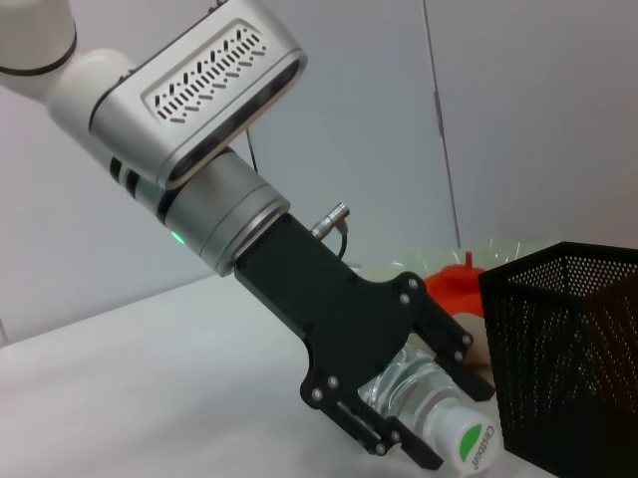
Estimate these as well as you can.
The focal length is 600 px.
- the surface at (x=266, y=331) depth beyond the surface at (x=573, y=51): 15.0 centimeters
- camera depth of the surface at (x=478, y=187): 61.4 centimeters
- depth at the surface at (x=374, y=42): 67.5 centimeters
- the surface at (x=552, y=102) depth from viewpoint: 52.2 centimeters
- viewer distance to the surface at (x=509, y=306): 32.1 centimeters
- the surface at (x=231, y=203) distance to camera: 28.1 centimeters
